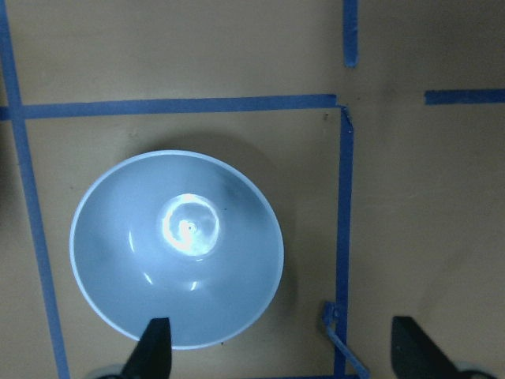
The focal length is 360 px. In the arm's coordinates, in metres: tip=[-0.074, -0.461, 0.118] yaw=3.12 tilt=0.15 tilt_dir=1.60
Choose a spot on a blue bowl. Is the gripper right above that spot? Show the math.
Blue bowl: pixel (176, 237)
Spot straight below the gripper: (272, 246)
Gap right in the picture: about -0.073 m
Gap up in the picture: about -0.010 m, ignoring height (the point only appears above the landing spot because of the viewpoint)
Picture right, in the arm's axes = (cos(yaw), sin(yaw)) = (cos(3.12), sin(3.12)) = (-1.000, 0.022)
Picture up, in the arm's axes = (-sin(yaw), cos(yaw)) = (-0.022, -1.000)
Move = gap right * picture right + gap up * picture up = -0.073 * (-1.000, 0.022) + (-0.010) * (-0.022, -1.000) = (0.073, 0.008) m
Target = tip + move = (-0.074, -0.461) + (0.073, 0.008) = (-0.001, -0.453) m
Distance to move = sqrt(0.073^2 + 0.008^2) = 0.073 m
Lined up (within 0.02 m)? 0.073 >= 0.02, so no
